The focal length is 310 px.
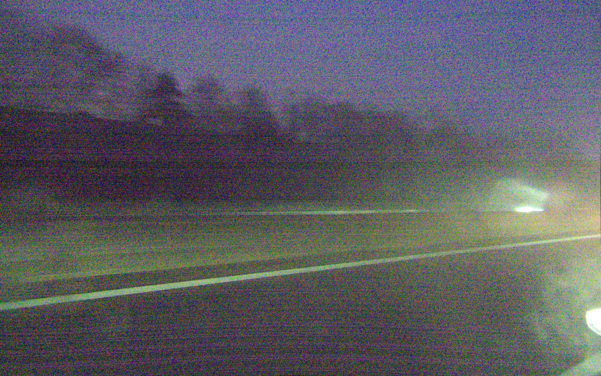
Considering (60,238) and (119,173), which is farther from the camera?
(119,173)

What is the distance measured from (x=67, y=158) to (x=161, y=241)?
28728 millimetres

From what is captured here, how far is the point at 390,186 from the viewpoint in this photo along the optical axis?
148 ft

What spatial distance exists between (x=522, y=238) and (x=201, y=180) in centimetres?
2823

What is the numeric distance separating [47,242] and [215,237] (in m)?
2.75

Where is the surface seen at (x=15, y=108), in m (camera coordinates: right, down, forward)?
(-30.41, -8.27, 32.57)

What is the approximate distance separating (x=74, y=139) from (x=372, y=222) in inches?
1190

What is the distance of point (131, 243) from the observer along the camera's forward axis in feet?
18.7

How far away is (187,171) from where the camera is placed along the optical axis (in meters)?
33.1

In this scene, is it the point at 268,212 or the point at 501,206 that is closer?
the point at 268,212

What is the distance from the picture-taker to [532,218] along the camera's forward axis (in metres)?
12.8

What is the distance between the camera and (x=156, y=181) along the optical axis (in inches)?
1159

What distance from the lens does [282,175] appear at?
38.1 meters

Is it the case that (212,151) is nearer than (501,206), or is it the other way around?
(501,206)

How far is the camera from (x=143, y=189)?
28927 mm

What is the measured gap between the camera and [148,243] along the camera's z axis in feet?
19.1

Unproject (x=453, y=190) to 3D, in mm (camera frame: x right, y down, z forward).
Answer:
(25241, -52, 51561)

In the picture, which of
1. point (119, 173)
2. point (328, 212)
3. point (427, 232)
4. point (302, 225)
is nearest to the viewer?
point (302, 225)

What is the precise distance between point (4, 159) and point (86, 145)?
19.6 ft

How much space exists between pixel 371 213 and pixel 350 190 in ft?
108

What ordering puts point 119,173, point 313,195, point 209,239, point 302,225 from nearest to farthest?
point 209,239
point 302,225
point 119,173
point 313,195

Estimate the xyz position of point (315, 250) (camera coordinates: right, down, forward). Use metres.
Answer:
(0.30, 1.39, 7.37)

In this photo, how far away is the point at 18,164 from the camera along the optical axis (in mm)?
26173
